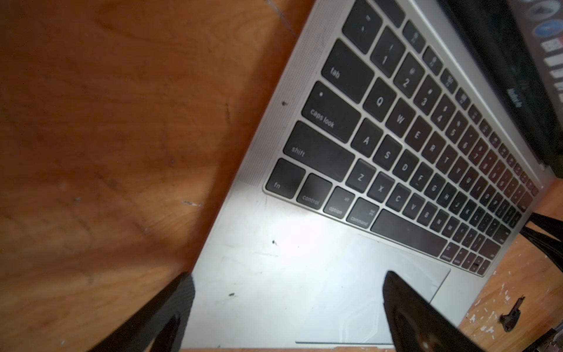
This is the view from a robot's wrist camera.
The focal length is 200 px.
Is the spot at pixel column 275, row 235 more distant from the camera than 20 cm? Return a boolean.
False
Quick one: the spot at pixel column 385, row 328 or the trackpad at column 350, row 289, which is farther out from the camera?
The spot at pixel column 385, row 328.
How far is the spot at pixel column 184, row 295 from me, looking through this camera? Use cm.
8.7 cm.
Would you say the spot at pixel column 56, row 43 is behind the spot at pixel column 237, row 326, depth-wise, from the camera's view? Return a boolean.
False
